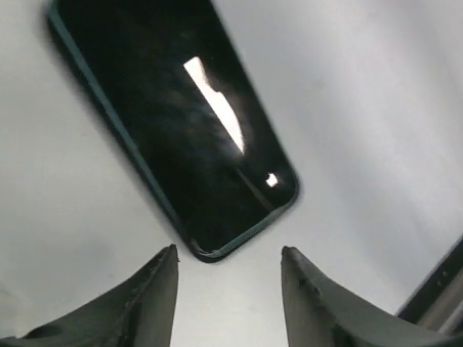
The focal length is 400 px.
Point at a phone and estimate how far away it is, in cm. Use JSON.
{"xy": [134, 25], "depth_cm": 19.3}
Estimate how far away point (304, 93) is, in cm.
24.3
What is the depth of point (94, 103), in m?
0.19
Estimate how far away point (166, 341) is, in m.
0.13
